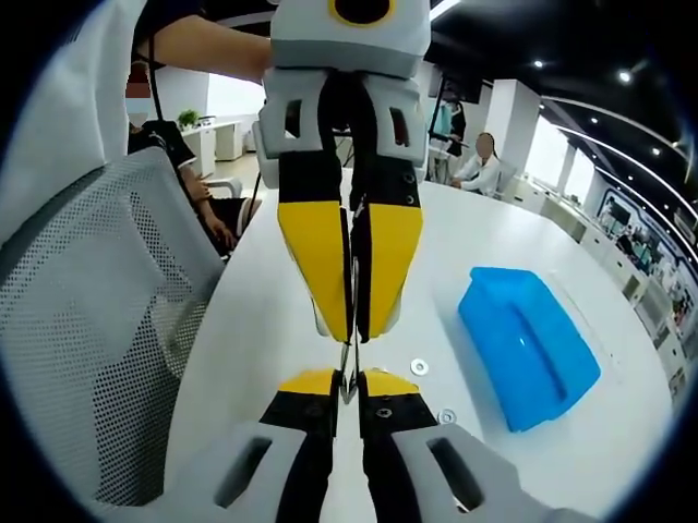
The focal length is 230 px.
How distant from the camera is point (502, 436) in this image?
0.391ft

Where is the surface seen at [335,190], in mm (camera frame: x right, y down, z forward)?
(-5, -26, 75)

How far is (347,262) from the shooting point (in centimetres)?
7.5

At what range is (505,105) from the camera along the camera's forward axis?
2580 mm

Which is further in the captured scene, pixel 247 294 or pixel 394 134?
pixel 247 294

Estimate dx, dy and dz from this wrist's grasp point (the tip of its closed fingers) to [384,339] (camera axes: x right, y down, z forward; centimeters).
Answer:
(2.6, 0.2, 6.9)

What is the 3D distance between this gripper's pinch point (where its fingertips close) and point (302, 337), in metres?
0.073

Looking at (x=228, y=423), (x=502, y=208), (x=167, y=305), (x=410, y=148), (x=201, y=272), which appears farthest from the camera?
(x=502, y=208)

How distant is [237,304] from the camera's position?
0.646 ft

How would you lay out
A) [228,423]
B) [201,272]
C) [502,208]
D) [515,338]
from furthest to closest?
[502,208]
[201,272]
[515,338]
[228,423]

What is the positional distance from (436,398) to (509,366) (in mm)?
68

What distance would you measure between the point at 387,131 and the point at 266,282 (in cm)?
19.0

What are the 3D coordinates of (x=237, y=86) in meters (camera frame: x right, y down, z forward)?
(-2.121, -3.387, 2.942)

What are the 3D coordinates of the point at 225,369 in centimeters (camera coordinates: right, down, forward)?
(-9.5, 7.8, 14.4)

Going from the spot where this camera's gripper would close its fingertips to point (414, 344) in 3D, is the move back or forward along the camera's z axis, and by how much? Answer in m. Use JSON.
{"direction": "forward", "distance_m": 0.068}

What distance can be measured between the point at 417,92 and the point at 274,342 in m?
0.200

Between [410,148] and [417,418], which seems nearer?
[417,418]

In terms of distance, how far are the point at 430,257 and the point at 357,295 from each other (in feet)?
0.845

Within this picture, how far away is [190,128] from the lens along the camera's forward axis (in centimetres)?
234.9

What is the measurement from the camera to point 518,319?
0.754ft

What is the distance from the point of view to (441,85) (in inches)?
50.75

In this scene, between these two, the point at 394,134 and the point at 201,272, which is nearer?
the point at 394,134

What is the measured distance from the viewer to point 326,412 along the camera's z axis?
66 mm

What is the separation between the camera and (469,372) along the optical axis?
17.3 cm

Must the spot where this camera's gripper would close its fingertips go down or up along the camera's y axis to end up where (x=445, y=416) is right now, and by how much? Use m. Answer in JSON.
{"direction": "down", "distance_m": 0.053}

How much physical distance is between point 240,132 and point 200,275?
14.237 feet

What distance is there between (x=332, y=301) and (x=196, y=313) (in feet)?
0.653
